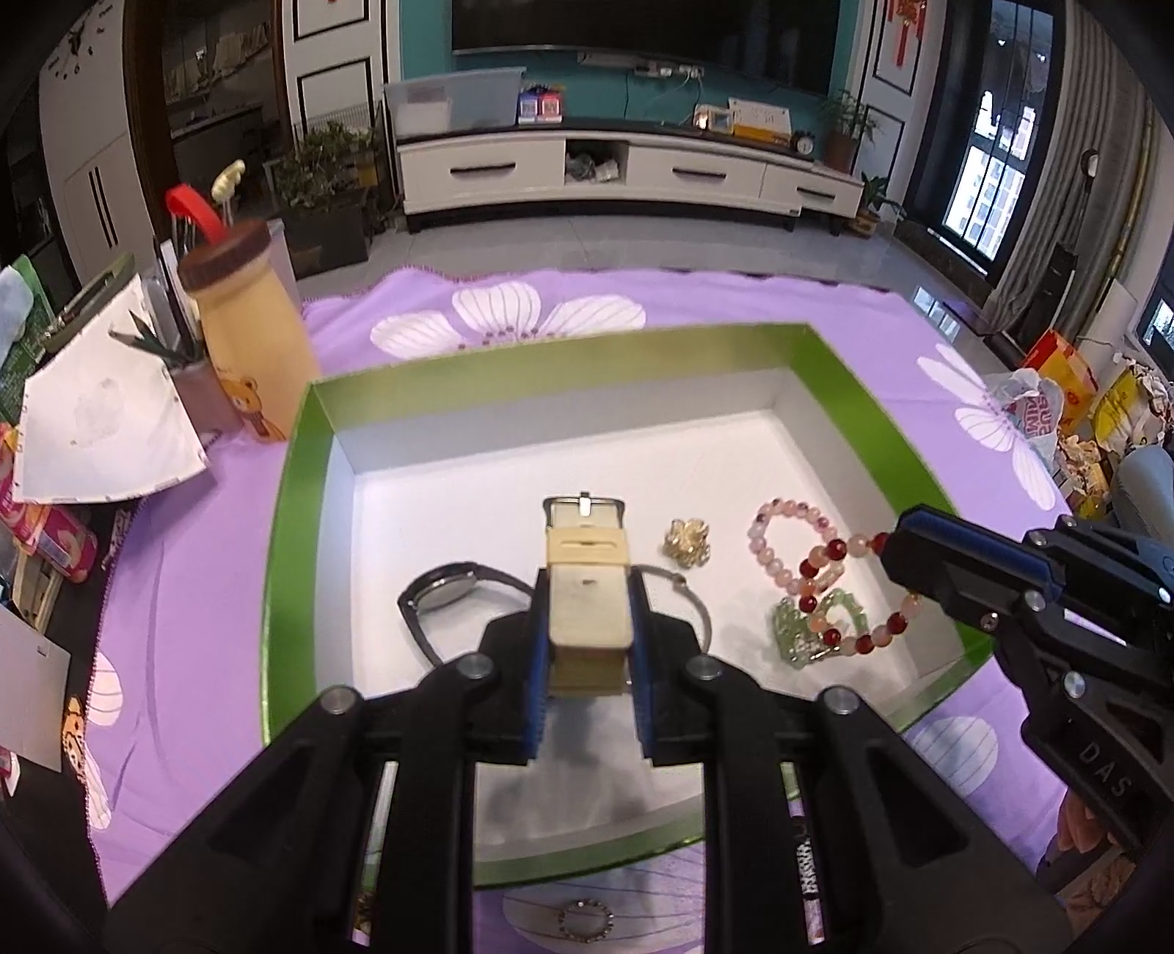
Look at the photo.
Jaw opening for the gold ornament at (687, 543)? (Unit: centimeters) 2.4 centimeters
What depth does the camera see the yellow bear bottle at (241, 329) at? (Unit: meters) 0.194 meters
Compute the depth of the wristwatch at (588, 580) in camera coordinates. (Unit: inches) 4.2 inches
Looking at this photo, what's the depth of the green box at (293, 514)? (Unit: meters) 0.149 meters
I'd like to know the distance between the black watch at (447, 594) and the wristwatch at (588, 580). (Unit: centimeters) 10.6 centimeters
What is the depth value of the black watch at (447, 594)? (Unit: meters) 0.188 meters
